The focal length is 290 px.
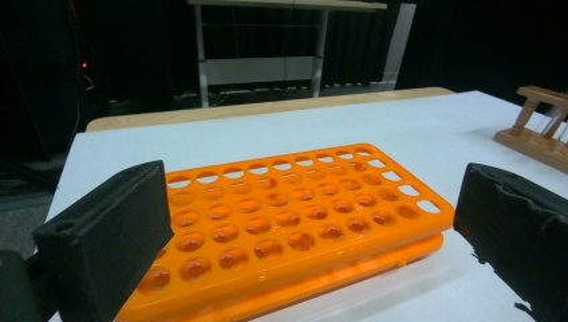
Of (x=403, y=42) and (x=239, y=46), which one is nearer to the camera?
(x=239, y=46)

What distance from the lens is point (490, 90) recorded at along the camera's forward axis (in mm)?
1155

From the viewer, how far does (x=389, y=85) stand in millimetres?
2701

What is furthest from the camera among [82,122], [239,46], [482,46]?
[239,46]

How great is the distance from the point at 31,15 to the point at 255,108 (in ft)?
3.50

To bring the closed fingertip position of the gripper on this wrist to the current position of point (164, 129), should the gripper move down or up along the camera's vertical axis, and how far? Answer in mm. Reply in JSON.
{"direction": "up", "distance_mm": 54}

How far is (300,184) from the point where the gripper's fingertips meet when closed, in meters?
0.13

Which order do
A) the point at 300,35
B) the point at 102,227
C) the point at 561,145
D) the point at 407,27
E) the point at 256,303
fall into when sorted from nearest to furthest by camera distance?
the point at 102,227 → the point at 256,303 → the point at 561,145 → the point at 300,35 → the point at 407,27

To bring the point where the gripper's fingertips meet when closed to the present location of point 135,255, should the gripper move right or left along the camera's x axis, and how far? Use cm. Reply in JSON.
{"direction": "left", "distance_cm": 4.6}

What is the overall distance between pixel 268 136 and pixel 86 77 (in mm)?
1664

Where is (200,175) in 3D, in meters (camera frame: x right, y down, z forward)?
(-0.072, 0.011, 0.250)

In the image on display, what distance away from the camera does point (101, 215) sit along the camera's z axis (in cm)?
6.1

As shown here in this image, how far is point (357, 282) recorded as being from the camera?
0.22 meters

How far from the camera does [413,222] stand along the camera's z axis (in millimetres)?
214

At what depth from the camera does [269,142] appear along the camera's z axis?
0.40 meters

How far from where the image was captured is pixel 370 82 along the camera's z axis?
267.7 centimetres

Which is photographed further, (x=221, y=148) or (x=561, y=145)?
(x=561, y=145)

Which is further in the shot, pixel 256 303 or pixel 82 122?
pixel 82 122

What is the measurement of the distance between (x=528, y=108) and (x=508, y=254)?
0.47m

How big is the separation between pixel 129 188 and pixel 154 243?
0.02 metres

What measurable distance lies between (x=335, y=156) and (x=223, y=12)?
1.81 metres

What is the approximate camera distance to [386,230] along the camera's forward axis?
8.09 inches

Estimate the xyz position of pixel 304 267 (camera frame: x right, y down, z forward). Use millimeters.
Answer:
(13, 66, 182)

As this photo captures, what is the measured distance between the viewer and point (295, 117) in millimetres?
482

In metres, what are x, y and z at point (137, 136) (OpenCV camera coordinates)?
(-0.200, -0.035, 0.395)

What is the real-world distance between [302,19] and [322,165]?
2015 millimetres

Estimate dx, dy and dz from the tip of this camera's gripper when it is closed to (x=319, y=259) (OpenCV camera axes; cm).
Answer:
(1.3, 5.5, 7.1)
